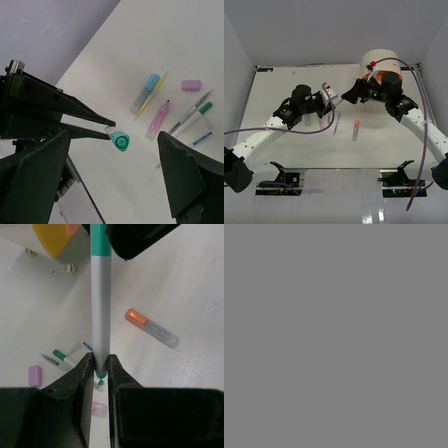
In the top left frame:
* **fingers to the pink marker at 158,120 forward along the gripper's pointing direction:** 0.185 metres
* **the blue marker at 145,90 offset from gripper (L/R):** right: 0.068 metres
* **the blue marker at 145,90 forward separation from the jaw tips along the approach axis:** 0.279 metres
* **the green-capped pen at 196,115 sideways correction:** right: 0.170 metres
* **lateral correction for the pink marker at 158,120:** right: 0.094 metres
